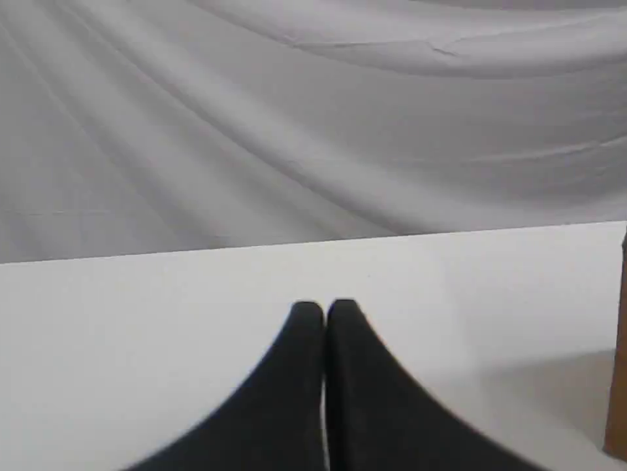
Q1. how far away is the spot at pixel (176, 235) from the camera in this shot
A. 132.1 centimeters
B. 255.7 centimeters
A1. A

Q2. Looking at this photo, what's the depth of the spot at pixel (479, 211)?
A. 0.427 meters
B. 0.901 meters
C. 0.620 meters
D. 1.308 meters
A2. D

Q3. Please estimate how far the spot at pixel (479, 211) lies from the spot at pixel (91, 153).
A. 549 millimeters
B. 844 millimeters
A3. B

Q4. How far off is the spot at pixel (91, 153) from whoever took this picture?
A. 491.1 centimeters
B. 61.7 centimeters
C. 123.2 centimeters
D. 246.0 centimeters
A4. C

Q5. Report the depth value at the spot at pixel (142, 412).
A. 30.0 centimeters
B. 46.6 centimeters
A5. B

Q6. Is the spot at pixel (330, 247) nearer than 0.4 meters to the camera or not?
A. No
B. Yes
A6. A

